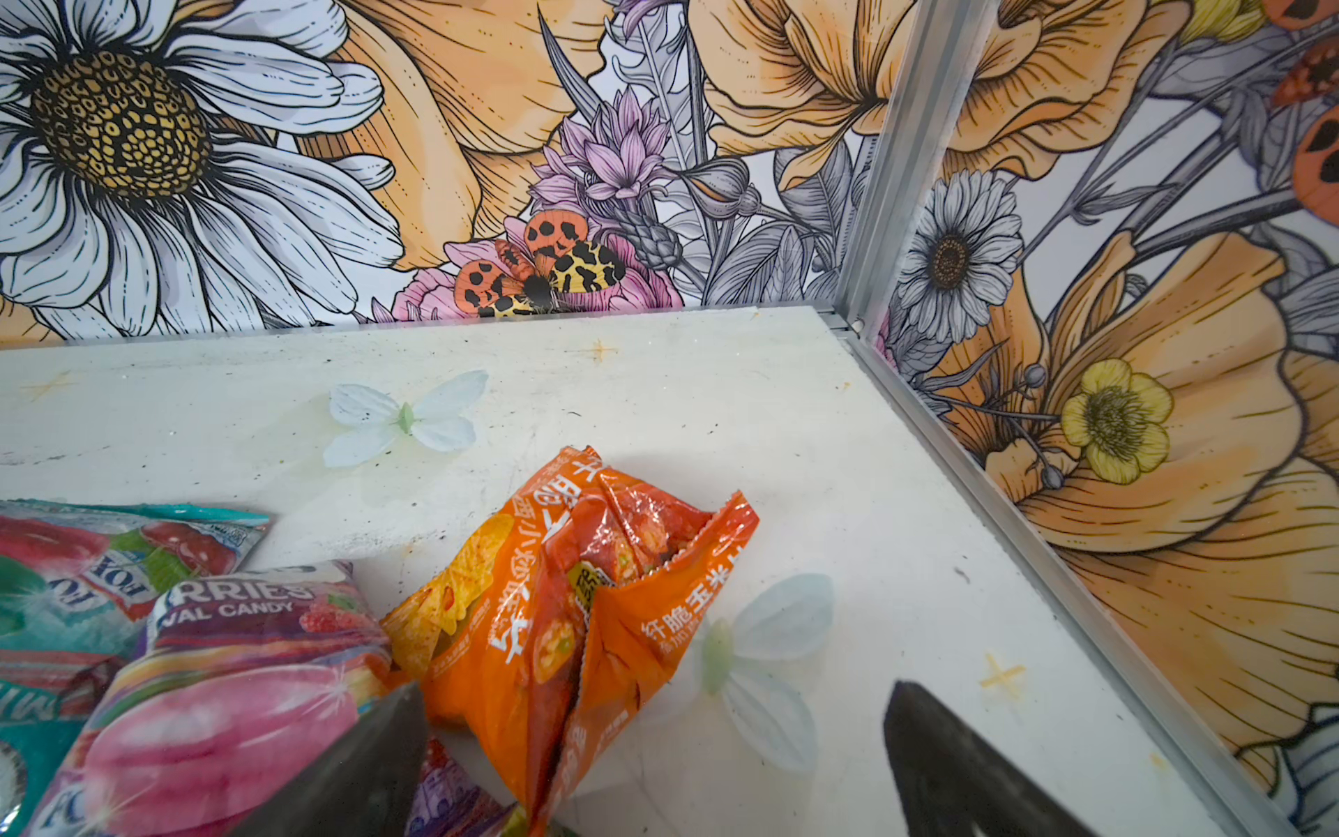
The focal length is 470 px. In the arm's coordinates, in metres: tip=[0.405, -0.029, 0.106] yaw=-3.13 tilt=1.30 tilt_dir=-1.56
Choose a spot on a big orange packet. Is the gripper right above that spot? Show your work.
Big orange packet: at (541, 640)
Where the gripper would land: (646, 830)
Gap right in the picture: about -0.031 m
Gap up in the picture: about 0.028 m
Picture right, in the arm's axes = (cos(yaw), sin(yaw)) = (cos(-3.13), sin(-3.13)) = (-1.000, -0.012)
Picture up, in the arm's axes = (-sin(yaw), cos(yaw)) = (0.012, -1.000)
Move = gap right * picture right + gap up * picture up = -0.031 * (-1.000, -0.012) + 0.028 * (0.012, -1.000) = (0.031, -0.028) m
New position = tip + move = (0.405, -0.029) + (0.031, -0.028) = (0.436, -0.057) m
Distance to move = sqrt(0.031^2 + (-0.028)^2) = 0.042 m
Lined up (within 0.02 m)? 0.042 >= 0.02, so no
